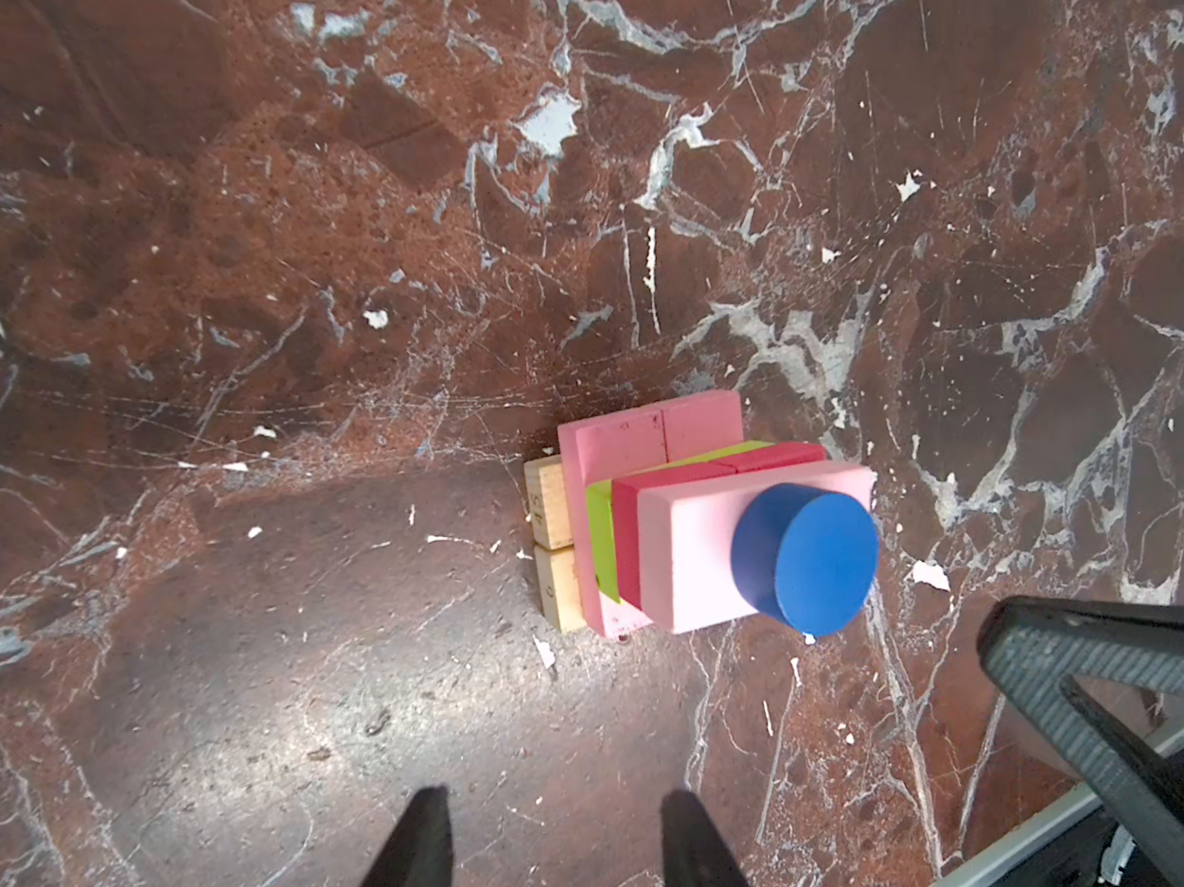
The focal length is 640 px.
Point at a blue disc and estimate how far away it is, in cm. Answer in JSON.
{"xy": [805, 537], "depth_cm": 13.7}
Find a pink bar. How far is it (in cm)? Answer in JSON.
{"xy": [692, 597], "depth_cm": 14.6}
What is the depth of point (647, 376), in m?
0.220
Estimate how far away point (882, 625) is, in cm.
28.2
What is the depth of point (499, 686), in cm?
21.0
